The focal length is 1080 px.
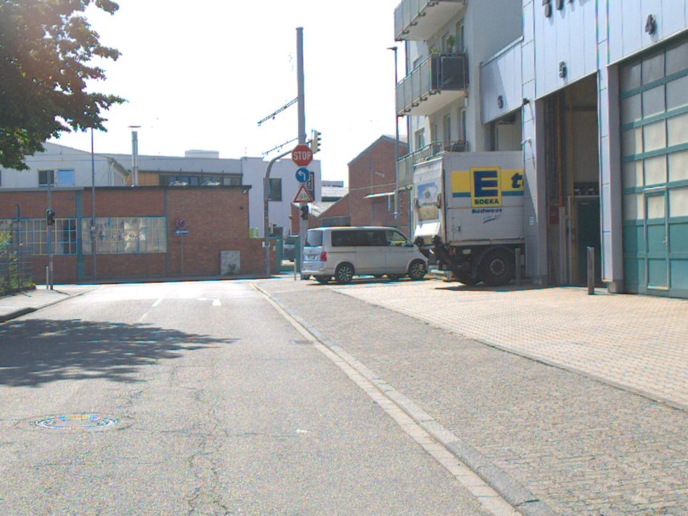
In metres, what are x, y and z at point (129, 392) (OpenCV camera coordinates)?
(-2.22, 1.33, 11.11)

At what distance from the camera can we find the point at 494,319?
62.7 ft

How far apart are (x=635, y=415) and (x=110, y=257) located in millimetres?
55093

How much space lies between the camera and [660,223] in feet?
73.3

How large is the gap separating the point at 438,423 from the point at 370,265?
3005 cm

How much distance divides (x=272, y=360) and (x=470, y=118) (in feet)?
73.1

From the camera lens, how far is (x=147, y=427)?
9.00 m

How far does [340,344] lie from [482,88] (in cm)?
1977

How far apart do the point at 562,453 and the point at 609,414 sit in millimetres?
1454

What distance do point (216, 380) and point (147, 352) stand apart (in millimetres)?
3686

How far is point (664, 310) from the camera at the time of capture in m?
18.5

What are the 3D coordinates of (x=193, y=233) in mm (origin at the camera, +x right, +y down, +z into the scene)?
(-8898, -1375, 63372)

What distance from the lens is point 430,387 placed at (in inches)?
448

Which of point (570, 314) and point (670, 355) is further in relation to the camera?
point (570, 314)

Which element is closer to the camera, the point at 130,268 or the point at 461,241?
the point at 461,241

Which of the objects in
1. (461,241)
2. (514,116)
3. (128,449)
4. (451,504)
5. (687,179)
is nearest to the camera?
(451,504)

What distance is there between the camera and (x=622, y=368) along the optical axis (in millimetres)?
11770

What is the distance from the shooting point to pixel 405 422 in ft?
31.5

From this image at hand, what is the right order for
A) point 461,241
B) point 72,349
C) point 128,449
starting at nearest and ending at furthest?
point 128,449
point 72,349
point 461,241

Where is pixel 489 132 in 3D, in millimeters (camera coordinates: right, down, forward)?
(4628, -3830, 35137)

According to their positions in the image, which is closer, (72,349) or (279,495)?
(279,495)

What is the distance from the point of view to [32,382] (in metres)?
12.0

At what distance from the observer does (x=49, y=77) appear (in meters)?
22.0
